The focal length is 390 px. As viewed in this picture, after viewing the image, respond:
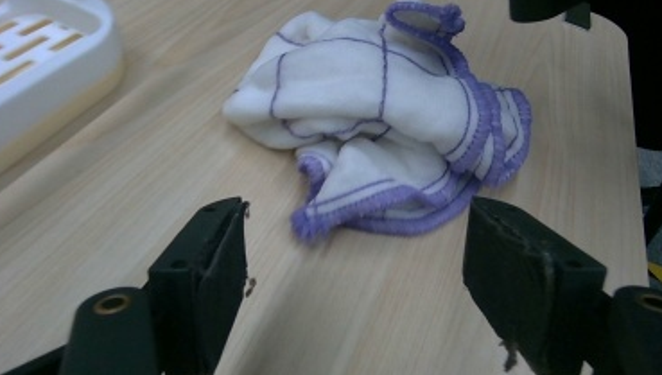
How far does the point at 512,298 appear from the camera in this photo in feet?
0.258

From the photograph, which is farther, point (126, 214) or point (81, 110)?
point (81, 110)

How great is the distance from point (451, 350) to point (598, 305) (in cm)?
8.2

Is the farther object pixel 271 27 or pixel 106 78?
pixel 271 27

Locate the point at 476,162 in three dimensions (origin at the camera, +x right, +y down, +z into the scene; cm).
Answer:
(6.1, -1.0, 16.5)

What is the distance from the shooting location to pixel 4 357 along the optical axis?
0.112m

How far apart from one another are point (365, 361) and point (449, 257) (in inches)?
2.27

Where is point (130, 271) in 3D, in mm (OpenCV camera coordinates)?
(-70, 30, 134)

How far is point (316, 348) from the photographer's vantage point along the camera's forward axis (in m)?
0.130

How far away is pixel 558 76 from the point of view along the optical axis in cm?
26.7

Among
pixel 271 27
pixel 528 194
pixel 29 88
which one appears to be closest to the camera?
pixel 29 88

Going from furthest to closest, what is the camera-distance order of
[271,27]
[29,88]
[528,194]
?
[271,27], [528,194], [29,88]

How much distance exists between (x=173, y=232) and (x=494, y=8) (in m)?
0.296

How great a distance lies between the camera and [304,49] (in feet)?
0.545

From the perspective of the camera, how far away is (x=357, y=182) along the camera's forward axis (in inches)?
5.94

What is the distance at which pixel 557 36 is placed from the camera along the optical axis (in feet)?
0.984

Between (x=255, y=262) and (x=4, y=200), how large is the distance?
9.5 cm

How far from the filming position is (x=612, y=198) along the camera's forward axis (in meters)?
0.203

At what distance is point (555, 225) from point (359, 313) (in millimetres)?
109

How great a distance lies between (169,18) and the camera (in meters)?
0.226

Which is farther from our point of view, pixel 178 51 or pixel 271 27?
pixel 271 27

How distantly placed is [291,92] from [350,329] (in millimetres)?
95

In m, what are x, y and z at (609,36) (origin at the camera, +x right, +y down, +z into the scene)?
(0.222, -0.120, 0.315)
